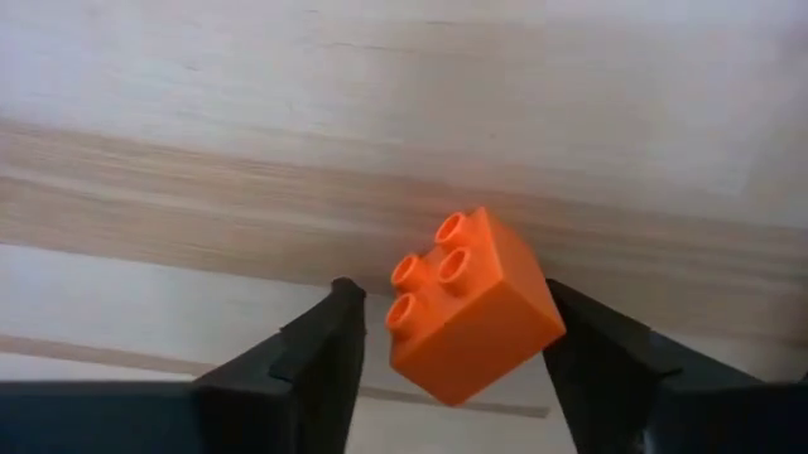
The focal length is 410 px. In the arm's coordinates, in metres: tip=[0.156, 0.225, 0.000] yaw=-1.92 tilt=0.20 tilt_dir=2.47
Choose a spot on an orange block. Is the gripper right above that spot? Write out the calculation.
Orange block: at (472, 315)
Where the gripper would land: (451, 301)
Gap right in the image ~ 0.002 m
Gap up in the image ~ 0.022 m (as if seen from straight overhead; perspective puts the point's pixel below the landing spot)
Image right, in the arm's axes = (cos(yaw), sin(yaw)) = (cos(-1.92), sin(-1.92)) = (-0.342, -0.940)
Image up, in the arm's axes = (-sin(yaw), cos(yaw)) = (0.940, -0.342)
Move = gap right * image right + gap up * image up = 0.002 * (-0.342, -0.940) + 0.022 * (0.940, -0.342) = (0.020, -0.009) m
Target = tip + move = (0.156, 0.225) + (0.020, -0.009) = (0.176, 0.216) m
Length of the move = sqrt(0.020**2 + (-0.009)**2) = 0.022 m
Lined up (within 0.02 m)? 0.022 >= 0.02, so no
